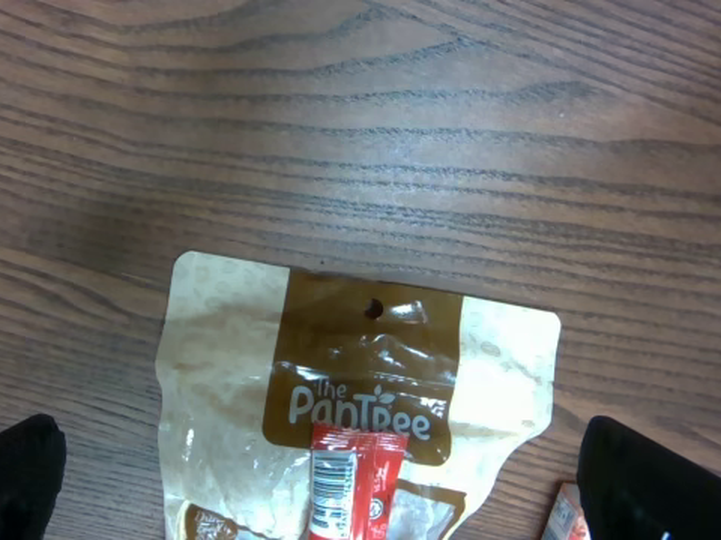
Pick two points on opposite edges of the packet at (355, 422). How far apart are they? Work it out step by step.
Actual span ≈ 14.0 cm
Edges: (163, 392), (516, 448)
Span in pixels = √((516 - 163)² + (448 - 392)²) = 357 px
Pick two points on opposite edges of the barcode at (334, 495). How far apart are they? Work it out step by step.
Actual span ≈ 1.4 cm
Edges: (311, 494), (351, 496)
Span in pixels = √((351 - 311)² + (496 - 494)²) = 40 px
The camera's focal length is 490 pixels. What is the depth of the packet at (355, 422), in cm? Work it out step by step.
Depth = focal length × actual span / span in pixels = 490 × 14.0 / 357 = 19.2 cm
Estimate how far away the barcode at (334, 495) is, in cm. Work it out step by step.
Depth = focal length × actual span / span in pixels = 490 × 1.4 / 40 = 17.1 cm
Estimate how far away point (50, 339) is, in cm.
19.0
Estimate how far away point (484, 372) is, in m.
0.187
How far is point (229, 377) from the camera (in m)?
0.179
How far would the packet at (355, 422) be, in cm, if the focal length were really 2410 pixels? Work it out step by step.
Depth = focal length × actual span / span in pixels = 2410 × 14.0 / 357 = 94.5 cm
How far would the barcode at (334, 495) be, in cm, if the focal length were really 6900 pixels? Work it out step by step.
Depth = focal length × actual span / span in pixels = 6900 × 1.4 / 40 = 241.5 cm
